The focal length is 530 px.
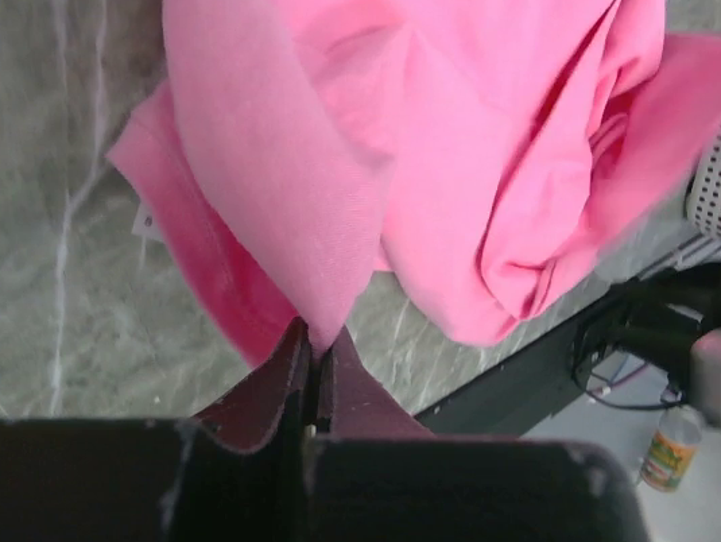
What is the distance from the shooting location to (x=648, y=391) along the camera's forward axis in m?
0.793

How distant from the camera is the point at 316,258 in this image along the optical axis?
0.152 m

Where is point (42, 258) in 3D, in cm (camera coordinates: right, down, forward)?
(-11.7, -0.5, 18.8)

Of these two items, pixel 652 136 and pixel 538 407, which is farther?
pixel 538 407

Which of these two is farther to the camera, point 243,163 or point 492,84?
point 492,84

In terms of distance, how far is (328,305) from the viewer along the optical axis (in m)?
0.143

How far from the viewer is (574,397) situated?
0.593 metres

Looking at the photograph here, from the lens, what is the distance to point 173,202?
0.187 metres

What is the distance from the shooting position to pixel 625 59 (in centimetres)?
30.9

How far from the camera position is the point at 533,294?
36.7 cm

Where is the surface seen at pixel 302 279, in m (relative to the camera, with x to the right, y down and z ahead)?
(-0.016, 0.002, 0.148)

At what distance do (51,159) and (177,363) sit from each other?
0.351 feet

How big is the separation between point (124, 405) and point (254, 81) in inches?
6.41

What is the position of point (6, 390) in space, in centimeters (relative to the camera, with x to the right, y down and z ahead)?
(-13.7, 4.6, 19.8)

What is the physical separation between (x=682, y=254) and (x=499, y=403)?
34.1 centimetres

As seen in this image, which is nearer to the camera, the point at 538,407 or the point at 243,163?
the point at 243,163

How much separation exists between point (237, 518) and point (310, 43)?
0.648 feet

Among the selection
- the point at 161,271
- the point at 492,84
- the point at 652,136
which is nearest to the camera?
the point at 161,271

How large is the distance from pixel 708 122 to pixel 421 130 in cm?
17.3

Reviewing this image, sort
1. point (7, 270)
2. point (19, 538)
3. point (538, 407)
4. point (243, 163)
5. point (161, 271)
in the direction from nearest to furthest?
point (19, 538) < point (243, 163) < point (7, 270) < point (161, 271) < point (538, 407)

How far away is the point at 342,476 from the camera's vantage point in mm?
32

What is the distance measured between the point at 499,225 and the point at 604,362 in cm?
36.2

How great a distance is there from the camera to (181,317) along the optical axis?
236mm
